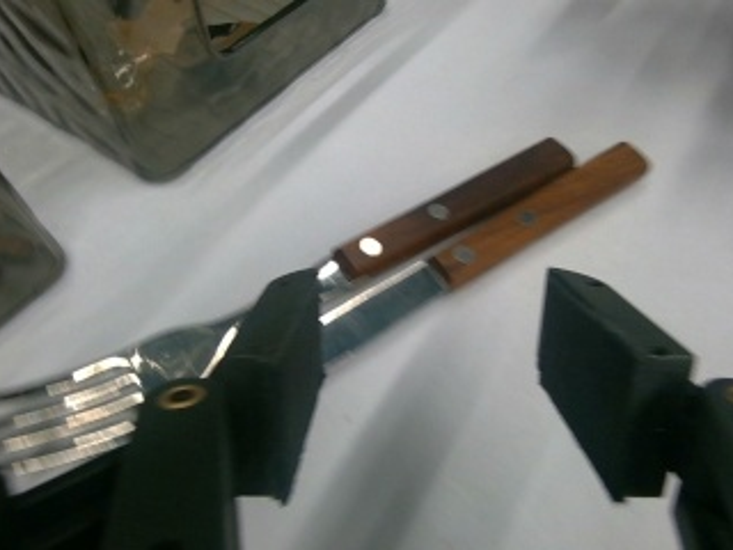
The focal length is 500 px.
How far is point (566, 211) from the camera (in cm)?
17.0
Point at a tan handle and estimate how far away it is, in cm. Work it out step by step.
Location: (578, 191)
Edge pixels: (529, 197), (550, 230)
Span in the image = √((550 - 529)² + (230 - 197)²) = 39 px
Actual span ≈ 1.3 cm
Depth = focal length × actual span / span in the image = 500 × 1.3 / 39 = 16.7 cm
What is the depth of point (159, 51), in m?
0.142
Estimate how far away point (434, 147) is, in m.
0.194
